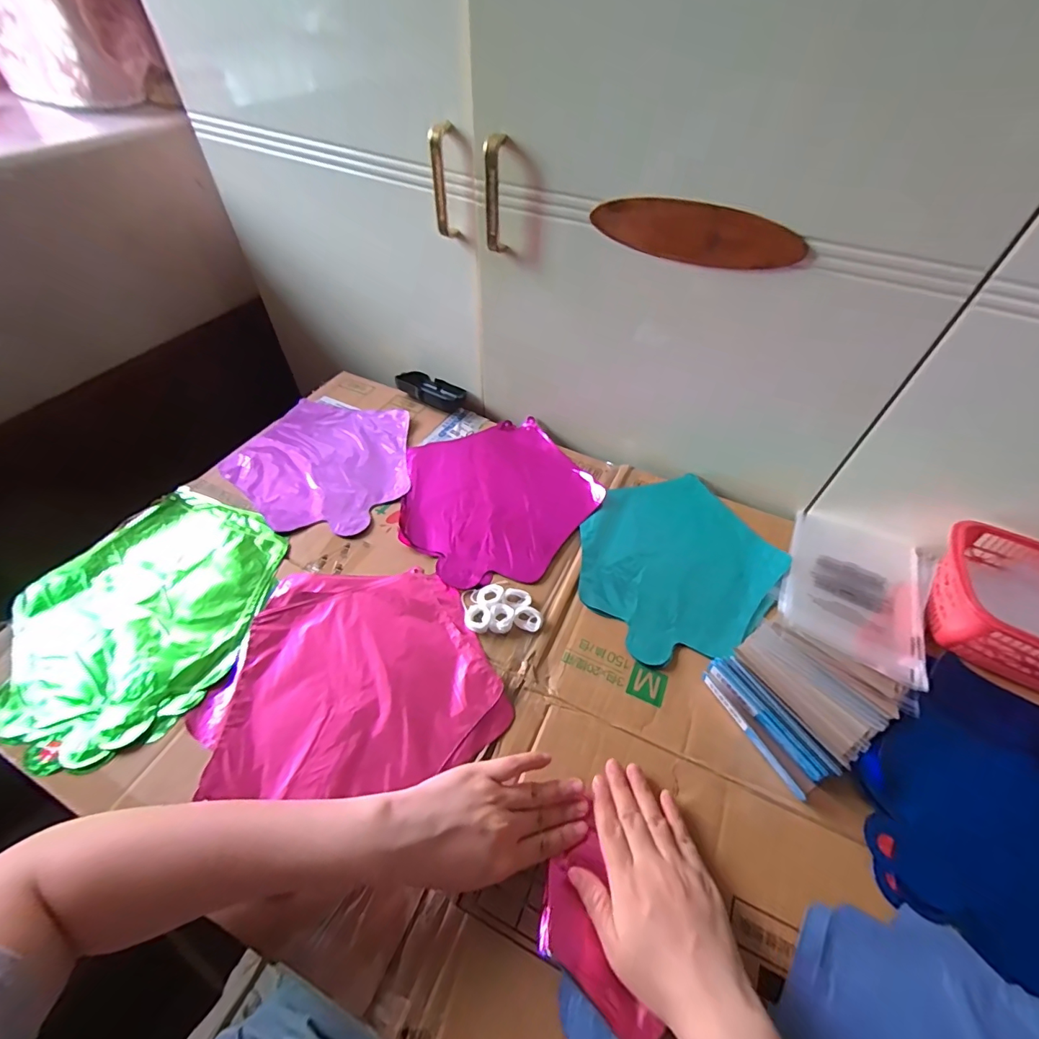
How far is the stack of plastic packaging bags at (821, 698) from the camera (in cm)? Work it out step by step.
Edge pixels: (756, 627), (859, 757)
Real size ≈ 15.2 cm
Apparent size = √((859 - 756)² + (757 - 627)²) = 166 px
Focal length ≈ 470 px
Distance from the camera = focal length · real size / apparent size = 470 · 15.2 / 166 = 43.0 cm
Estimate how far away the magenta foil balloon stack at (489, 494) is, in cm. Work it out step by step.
Edge pixels: (402, 501), (603, 501)
Real size ≈ 24.8 cm
Apparent size = 603 - 402 = 201 px
Distance from the camera = focal length · real size / apparent size = 470 · 24.8 / 201 = 58.0 cm
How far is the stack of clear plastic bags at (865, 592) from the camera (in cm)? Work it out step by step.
Edge pixels: (780, 587), (925, 629)
Real size ≈ 16.1 cm
Apparent size = √((925 - 780)² + (629 - 587)²) = 151 px
Distance from the camera = focal length · real size / apparent size = 470 · 16.1 / 151 = 50.1 cm
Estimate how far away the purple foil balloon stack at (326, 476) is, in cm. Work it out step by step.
Edge pixels: (218, 468), (408, 468)
Real size ≈ 24.8 cm
Apparent size = 408 - 218 = 190 px
Distance from the camera = focal length · real size / apparent size = 470 · 24.8 / 190 = 61.3 cm
